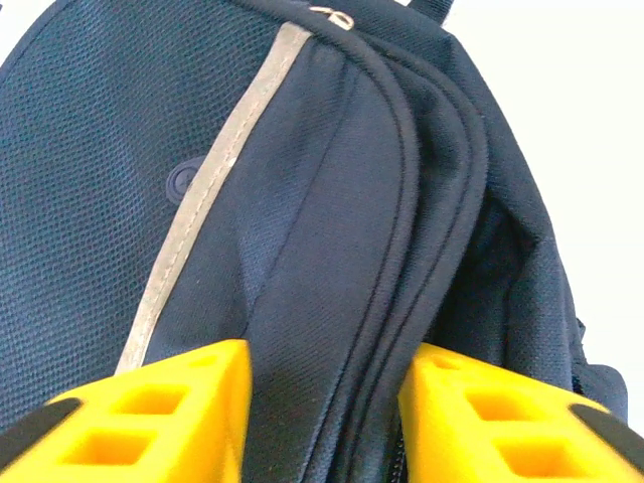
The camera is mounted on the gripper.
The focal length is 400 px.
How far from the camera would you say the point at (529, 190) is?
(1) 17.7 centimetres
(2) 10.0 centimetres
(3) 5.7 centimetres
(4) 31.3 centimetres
2
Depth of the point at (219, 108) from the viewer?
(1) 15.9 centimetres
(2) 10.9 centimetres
2
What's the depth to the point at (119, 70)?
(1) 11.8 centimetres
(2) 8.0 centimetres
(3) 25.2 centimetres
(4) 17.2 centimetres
1
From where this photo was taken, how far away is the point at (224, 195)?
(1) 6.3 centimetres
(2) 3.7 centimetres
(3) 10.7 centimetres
3
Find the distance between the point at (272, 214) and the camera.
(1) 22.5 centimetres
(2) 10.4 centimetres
2
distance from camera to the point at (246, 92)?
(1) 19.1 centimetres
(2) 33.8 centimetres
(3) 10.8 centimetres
3
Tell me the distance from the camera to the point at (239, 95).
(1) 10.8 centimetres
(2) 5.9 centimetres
1
